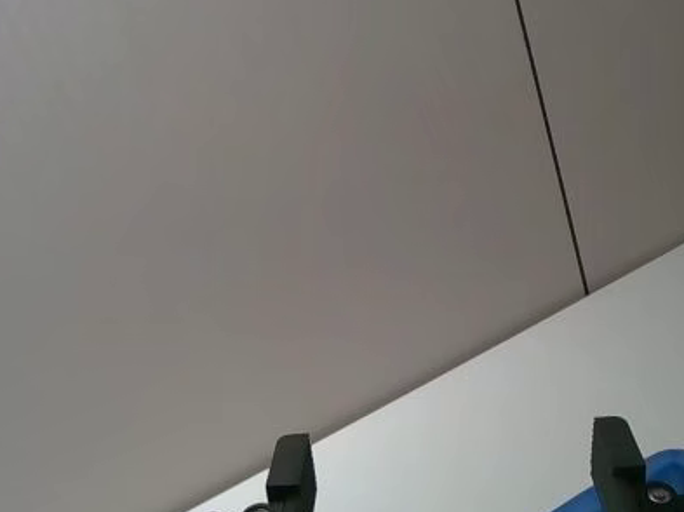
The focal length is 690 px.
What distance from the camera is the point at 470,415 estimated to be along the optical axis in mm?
523

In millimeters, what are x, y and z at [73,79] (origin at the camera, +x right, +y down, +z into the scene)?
(-172, -114, 455)

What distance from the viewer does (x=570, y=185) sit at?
0.61 metres

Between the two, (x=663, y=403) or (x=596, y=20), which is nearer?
(x=663, y=403)

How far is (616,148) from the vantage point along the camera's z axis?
24.26 inches

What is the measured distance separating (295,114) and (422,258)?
0.16 meters

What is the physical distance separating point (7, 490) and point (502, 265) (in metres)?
0.40

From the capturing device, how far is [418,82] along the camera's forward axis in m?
0.54

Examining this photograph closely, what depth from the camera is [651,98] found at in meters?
0.62

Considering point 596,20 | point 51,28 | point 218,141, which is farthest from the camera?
point 596,20

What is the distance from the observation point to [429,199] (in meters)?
0.56

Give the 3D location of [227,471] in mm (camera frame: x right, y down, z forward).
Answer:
(-86, 163, 543)

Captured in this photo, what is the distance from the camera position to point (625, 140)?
0.62 meters

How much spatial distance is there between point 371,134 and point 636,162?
0.28 metres

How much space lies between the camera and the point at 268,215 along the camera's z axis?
516mm

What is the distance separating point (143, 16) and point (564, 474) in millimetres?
406

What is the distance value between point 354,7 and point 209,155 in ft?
0.51

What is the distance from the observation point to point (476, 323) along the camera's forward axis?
0.60 metres

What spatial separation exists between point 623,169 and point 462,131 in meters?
0.18

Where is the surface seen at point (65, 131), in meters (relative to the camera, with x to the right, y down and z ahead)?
(-0.177, -0.081, 0.458)

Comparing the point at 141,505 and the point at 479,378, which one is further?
the point at 479,378

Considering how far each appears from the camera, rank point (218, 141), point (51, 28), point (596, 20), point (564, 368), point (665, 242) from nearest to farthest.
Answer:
point (51, 28)
point (218, 141)
point (564, 368)
point (596, 20)
point (665, 242)

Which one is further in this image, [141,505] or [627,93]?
[627,93]
